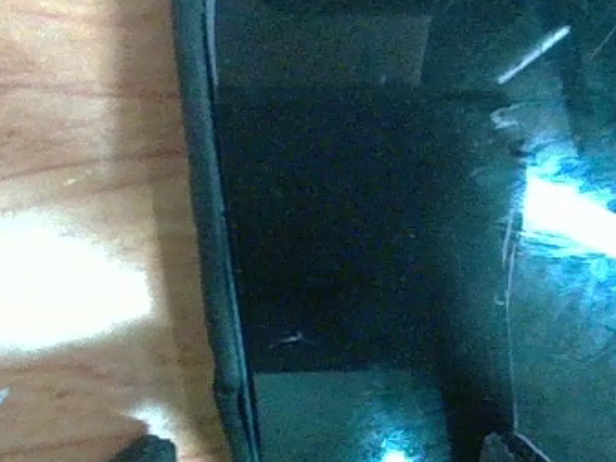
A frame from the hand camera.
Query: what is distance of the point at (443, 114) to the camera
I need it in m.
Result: 0.08
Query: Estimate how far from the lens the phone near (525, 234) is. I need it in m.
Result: 0.08
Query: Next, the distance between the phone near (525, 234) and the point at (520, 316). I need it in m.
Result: 0.01
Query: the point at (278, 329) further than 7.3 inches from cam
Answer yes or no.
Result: no
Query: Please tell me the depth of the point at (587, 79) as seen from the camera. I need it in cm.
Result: 8
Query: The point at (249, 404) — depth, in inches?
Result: 4
